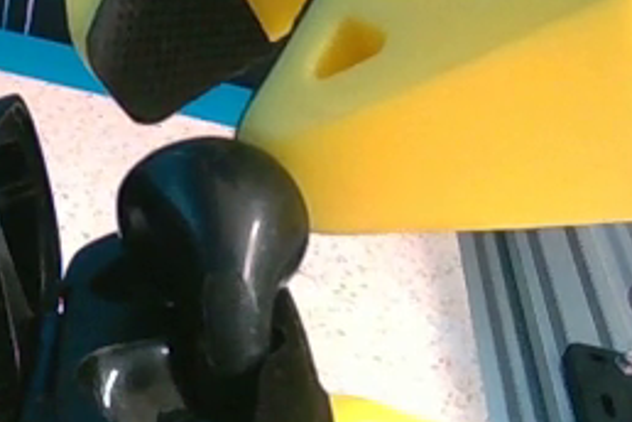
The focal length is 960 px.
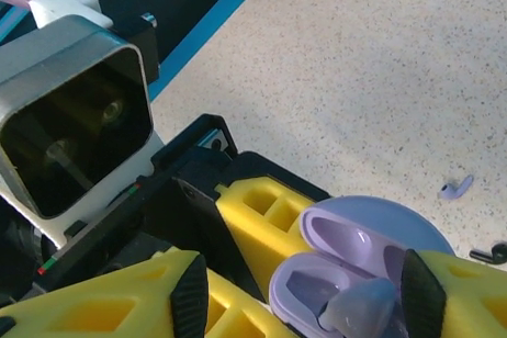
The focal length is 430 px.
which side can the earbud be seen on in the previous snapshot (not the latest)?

left

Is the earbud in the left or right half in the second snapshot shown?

right

